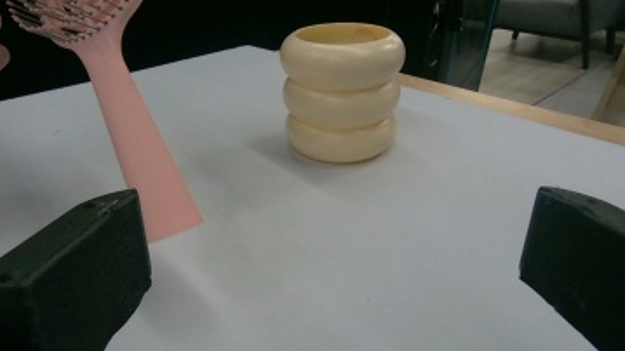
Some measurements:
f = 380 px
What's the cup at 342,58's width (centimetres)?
About 9.8 centimetres
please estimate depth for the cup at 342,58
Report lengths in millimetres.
About 276 millimetres
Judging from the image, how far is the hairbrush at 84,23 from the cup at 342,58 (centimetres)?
About 16.5 centimetres
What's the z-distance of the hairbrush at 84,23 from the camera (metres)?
About 0.180 metres
